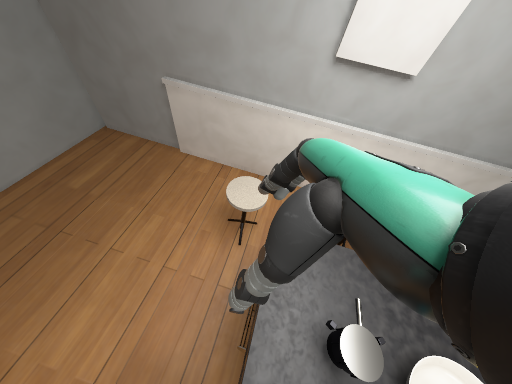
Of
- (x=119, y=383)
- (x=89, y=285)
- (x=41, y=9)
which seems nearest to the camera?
(x=119, y=383)

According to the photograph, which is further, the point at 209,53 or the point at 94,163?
the point at 94,163

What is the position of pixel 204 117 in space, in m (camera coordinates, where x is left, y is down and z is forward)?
(0.587, -0.850, 2.085)

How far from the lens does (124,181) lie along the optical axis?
2155 mm

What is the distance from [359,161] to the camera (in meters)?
0.09

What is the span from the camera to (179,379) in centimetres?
122.2

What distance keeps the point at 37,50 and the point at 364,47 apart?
9.924 feet

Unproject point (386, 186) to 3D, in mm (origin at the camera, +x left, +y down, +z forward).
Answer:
(-51, -2, 72)

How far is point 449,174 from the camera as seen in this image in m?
1.82

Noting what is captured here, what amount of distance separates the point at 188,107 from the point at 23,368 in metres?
2.36

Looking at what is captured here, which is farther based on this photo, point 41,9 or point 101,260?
point 41,9

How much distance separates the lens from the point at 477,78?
1.31m

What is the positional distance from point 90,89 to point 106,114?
0.32m

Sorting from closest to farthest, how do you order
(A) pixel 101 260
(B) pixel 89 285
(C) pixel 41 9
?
(B) pixel 89 285, (A) pixel 101 260, (C) pixel 41 9

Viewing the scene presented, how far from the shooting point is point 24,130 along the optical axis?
190.3 cm

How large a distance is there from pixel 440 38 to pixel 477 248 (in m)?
1.88

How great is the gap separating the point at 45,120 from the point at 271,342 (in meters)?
3.08

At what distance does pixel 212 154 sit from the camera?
2.48 m

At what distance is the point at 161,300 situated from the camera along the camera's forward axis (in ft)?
4.86

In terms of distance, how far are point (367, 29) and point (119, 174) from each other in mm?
2738

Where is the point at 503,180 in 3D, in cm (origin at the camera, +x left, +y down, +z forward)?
(-233.9, -10.9, 172.7)

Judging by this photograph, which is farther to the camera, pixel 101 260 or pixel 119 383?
pixel 101 260

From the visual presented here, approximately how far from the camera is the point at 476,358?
44 millimetres
